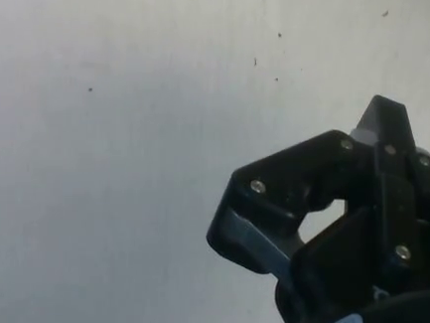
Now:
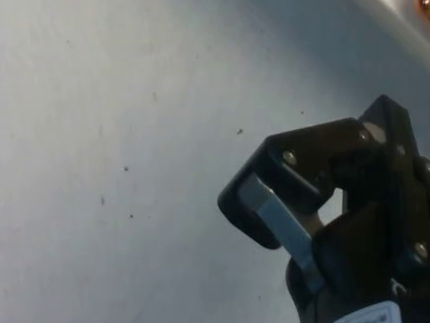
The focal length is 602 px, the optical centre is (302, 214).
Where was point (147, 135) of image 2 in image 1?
[304, 7]
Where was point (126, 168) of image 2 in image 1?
[280, 35]
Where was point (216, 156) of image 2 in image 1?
[361, 35]
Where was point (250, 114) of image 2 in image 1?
[399, 0]
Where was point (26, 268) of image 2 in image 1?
[182, 113]
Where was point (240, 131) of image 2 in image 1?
[387, 15]
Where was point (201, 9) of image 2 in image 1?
out of view
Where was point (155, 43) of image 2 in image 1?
out of view
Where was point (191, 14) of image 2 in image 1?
out of view
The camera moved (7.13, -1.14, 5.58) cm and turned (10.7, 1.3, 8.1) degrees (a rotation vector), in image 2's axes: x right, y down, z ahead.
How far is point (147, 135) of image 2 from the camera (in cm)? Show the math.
In image 1: (304, 7)
Lens distortion: small
With the camera's turn undone = (304, 7) rotated by (-10.7, -1.3, -8.1) degrees = (270, 129)
Parallax in x = 270 - 147 = 123 px
Pixels from centre = 270 - 302 = -32 px
Depth = (focal length · move right - pixels from centre · move ahead) / parallax = (602 · 7.13 - (-32) · 5.58) / 123 = (4292.26 - (-178.56)) / 123 = 4470.82 / 123 = 36.3 cm
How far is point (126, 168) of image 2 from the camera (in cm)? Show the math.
In image 1: (280, 35)
Lens distortion: small
With the camera's turn undone = (280, 35) rotated by (-10.7, -1.3, -8.1) degrees = (251, 157)
Parallax in x = 251 - 126 = 125 px
Pixels from centre = 251 - 302 = -51 px
Depth = (focal length · move right - pixels from centre · move ahead) / parallax = (602 · 7.13 - (-51) · 5.58) / 125 = (4292.26 - (-284.58)) / 125 = 4576.84 / 125 = 36.6 cm
